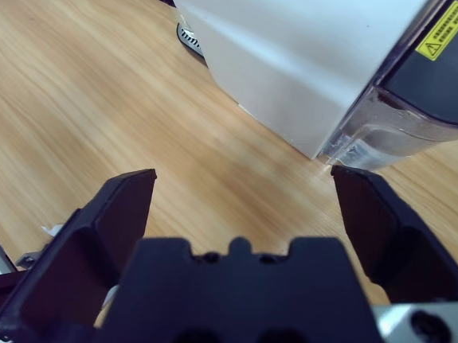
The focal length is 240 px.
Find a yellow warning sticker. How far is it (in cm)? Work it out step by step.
Position in the image: (441, 29)
Opposite edges: (436, 23), (453, 37)
Apparent size = √((453 − 436)² + (37 − 23)²) = 22 px
True size ≈ 1.3 cm
Depth = focal length × true size ÷ apparent size = 240 × 1.3 ÷ 22 = 14.2 cm
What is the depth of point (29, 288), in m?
0.055
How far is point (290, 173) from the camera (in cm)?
30.2
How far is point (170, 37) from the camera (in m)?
0.357
